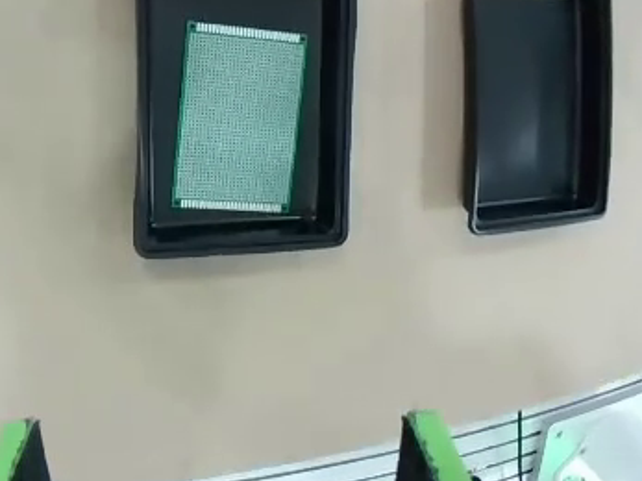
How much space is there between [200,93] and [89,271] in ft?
0.45

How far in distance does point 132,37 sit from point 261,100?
0.306 ft

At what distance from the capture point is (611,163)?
1.667 feet

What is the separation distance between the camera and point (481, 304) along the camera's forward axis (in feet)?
1.75

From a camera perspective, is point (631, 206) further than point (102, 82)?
Yes

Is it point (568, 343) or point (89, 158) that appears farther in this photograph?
point (568, 343)

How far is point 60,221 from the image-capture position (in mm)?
402

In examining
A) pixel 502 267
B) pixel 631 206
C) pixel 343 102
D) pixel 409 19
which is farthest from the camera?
pixel 631 206

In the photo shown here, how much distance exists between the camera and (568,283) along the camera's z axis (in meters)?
0.56

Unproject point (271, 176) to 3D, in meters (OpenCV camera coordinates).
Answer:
(-0.033, -0.042, 0.442)

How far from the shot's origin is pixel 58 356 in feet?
1.39

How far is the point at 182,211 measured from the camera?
1.400 feet

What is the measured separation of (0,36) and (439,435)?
0.35m

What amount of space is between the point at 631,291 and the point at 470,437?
0.882ft

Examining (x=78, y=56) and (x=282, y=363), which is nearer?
(x=78, y=56)

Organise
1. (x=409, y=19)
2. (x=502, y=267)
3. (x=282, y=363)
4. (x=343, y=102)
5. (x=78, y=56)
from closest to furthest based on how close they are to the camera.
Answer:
(x=78, y=56), (x=343, y=102), (x=409, y=19), (x=282, y=363), (x=502, y=267)

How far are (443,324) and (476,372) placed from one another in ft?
0.21

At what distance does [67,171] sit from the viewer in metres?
0.40

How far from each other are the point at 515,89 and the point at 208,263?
26.5 cm

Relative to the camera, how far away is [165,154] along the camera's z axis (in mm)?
414

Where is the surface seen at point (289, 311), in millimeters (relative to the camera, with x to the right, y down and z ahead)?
(-22, 51, 475)

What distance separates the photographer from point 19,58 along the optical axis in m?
0.37

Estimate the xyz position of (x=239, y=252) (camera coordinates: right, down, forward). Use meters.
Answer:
(-0.051, 0.008, 0.418)
